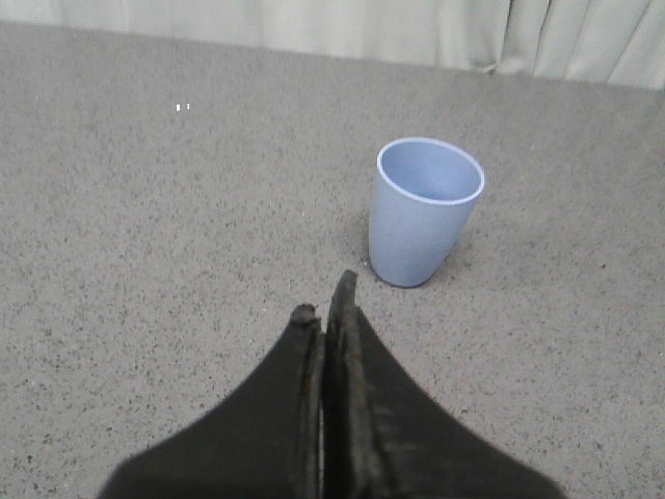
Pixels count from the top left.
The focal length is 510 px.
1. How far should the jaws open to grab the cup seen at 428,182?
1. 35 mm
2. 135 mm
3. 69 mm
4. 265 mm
3
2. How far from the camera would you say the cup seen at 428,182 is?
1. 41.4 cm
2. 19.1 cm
1
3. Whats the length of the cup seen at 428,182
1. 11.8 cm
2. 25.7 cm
1
